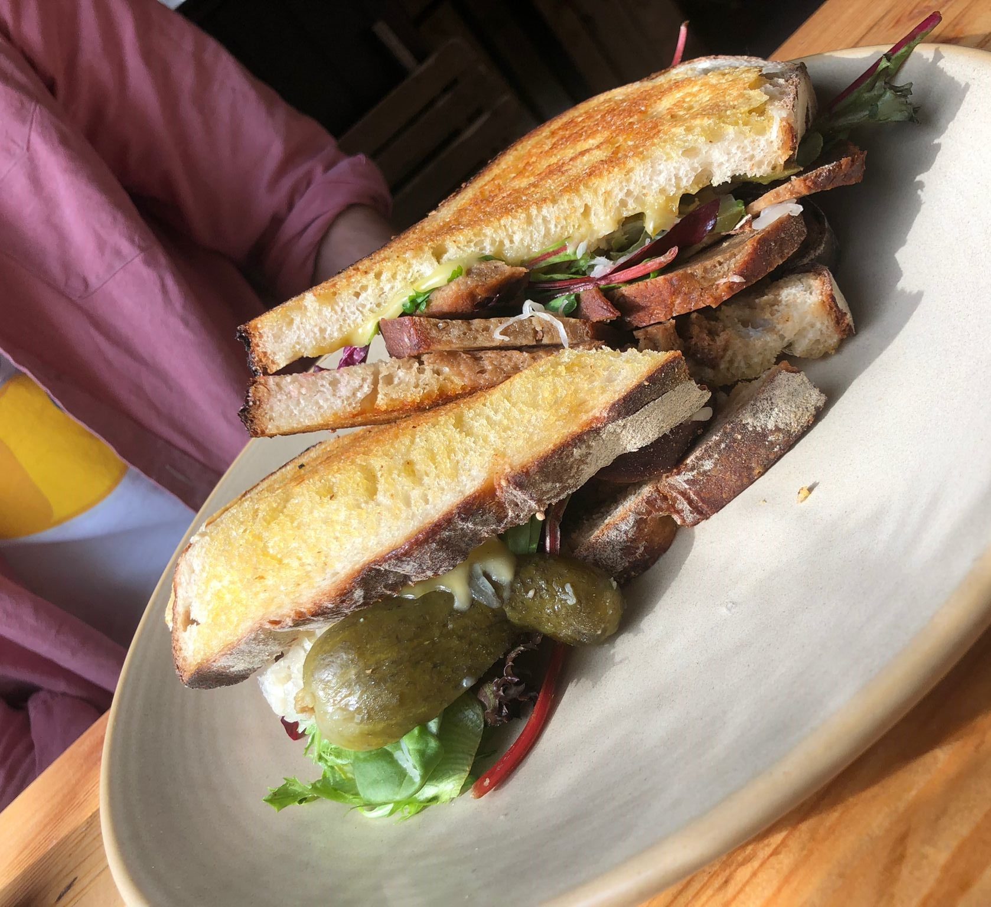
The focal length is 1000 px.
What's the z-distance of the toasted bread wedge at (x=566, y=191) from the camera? 225mm
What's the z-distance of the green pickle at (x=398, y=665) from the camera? 206mm
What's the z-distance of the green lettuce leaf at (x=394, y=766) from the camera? 220mm
